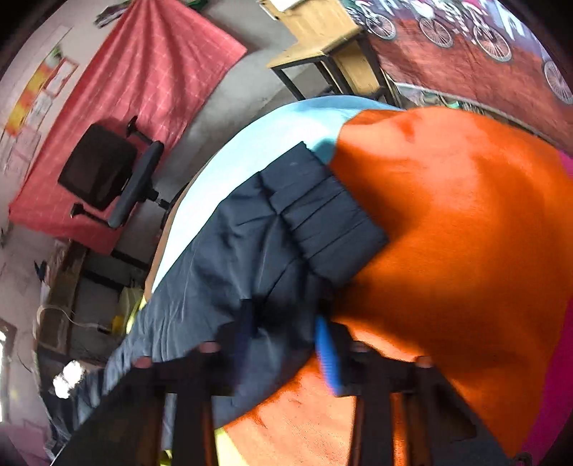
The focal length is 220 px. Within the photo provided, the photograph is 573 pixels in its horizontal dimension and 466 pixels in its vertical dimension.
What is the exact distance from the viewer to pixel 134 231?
1383 mm

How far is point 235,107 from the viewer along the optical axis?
1.44m

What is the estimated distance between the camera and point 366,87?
831mm

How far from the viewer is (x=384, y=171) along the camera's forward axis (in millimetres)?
131

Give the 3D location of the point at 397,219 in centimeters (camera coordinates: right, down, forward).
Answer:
(6.1, -0.9, 11.2)

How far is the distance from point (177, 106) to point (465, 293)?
1644 millimetres

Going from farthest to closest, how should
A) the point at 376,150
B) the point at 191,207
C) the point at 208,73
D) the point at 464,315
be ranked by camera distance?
the point at 208,73 > the point at 191,207 > the point at 376,150 > the point at 464,315

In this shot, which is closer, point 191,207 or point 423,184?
point 423,184

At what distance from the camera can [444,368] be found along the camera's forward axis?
0.07 m

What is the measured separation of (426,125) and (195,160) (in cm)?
159.6

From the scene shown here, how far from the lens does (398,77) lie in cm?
65.4

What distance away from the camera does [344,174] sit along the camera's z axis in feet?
0.48

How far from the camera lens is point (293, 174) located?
14.4 centimetres

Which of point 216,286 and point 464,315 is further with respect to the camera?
point 216,286

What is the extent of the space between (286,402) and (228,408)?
0.04 meters

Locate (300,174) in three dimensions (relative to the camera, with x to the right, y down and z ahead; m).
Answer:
(0.009, -0.038, 0.141)

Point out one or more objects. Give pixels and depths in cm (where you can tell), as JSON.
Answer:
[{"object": "orange blanket", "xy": [447, 233], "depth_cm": 9.2}, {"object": "wooden stool", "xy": [322, 46]}]

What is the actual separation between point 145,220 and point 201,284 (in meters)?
1.62
